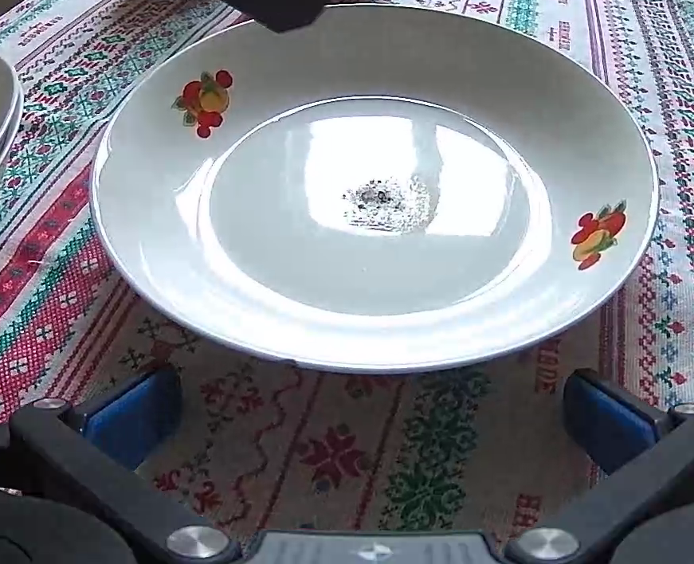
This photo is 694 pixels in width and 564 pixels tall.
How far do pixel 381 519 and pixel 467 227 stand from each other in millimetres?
102

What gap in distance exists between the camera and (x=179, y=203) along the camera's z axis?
0.196 meters

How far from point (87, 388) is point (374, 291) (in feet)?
0.297

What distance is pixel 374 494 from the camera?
14.0 cm

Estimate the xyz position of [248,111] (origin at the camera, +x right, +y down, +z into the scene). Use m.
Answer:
(-0.041, -0.068, 0.232)

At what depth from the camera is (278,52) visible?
0.237 meters

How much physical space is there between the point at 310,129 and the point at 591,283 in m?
0.133

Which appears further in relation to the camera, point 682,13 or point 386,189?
point 682,13

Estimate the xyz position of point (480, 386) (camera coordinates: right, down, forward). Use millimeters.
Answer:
(36, 29, 160)

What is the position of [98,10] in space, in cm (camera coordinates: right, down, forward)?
(-16.5, -17.3, 33.5)

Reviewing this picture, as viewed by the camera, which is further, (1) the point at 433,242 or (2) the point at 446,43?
(2) the point at 446,43

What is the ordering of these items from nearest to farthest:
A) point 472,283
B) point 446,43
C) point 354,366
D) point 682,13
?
point 354,366 → point 472,283 → point 446,43 → point 682,13

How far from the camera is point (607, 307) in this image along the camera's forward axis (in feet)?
0.576

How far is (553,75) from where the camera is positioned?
0.704 feet

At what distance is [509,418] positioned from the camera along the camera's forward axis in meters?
0.153

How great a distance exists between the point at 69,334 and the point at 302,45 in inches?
5.98

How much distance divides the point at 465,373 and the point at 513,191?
76mm

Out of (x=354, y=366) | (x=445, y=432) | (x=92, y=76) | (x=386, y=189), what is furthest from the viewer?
(x=92, y=76)

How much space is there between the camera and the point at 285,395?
159 millimetres

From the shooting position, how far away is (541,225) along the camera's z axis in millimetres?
194

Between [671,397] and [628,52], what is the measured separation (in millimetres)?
223

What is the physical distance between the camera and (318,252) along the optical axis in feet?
0.630

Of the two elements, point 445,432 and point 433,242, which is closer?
point 445,432
